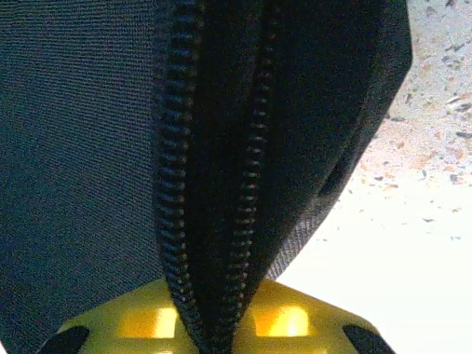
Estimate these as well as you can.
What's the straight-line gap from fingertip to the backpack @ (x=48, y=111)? The gap is 13.0cm.
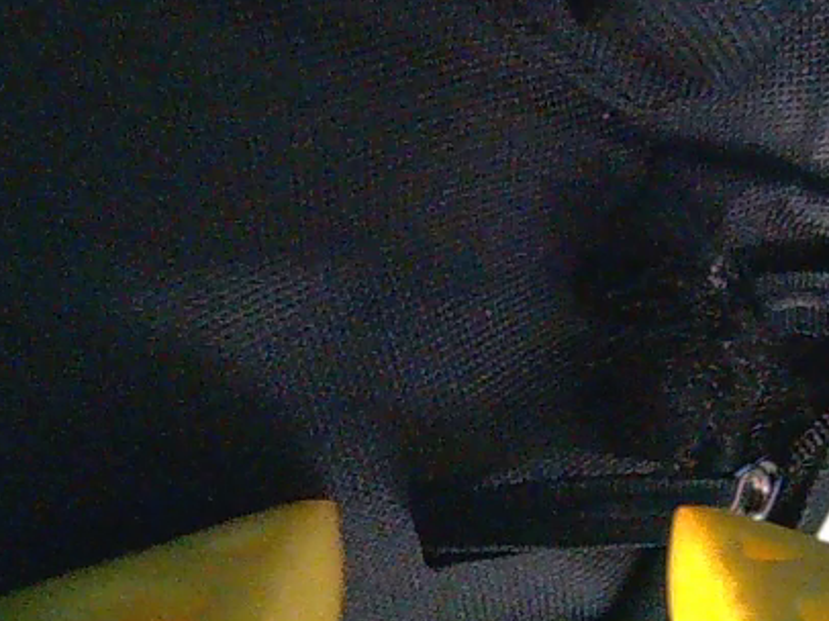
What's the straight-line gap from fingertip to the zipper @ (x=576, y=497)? The gap is 1.2cm.
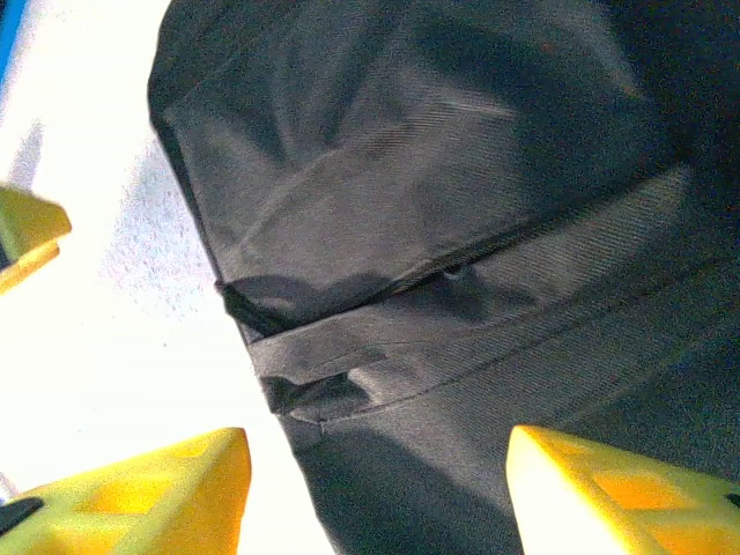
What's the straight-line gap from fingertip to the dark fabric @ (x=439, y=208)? The gap is 9.4cm.
